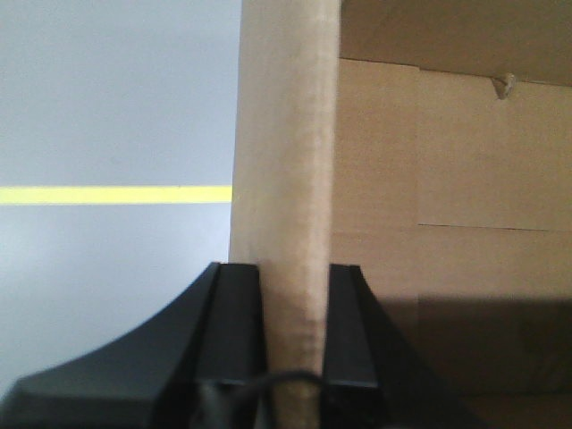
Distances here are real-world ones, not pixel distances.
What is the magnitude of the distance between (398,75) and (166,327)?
0.31 metres

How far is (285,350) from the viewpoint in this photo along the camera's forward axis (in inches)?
3.41

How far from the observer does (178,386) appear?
0.06 m

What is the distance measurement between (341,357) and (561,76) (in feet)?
1.28

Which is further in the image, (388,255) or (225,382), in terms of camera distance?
(388,255)

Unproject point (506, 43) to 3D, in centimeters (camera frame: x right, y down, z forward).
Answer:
(16.2, -10.6, 31.1)

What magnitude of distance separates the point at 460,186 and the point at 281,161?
0.963ft

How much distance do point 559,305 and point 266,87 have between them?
352mm

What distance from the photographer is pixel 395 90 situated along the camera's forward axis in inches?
13.56

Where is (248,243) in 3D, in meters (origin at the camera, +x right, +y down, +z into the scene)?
(-0.008, 0.015, 0.132)

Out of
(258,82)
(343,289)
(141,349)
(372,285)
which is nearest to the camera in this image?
(141,349)

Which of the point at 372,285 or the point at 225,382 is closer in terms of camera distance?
the point at 225,382

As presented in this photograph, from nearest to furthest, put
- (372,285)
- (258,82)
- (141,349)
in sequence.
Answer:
(141,349), (258,82), (372,285)

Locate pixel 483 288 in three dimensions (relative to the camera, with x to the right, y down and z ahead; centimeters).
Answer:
(16.3, 7.3, 34.6)

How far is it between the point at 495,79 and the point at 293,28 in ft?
1.09

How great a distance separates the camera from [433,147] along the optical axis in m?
0.35

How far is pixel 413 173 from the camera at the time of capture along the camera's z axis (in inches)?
13.49

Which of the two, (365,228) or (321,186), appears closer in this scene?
(321,186)

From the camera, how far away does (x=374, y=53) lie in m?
0.33

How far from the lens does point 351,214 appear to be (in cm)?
33.0

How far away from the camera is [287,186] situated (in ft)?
0.30

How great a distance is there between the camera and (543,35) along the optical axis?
0.980 feet

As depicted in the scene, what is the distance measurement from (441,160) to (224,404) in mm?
318
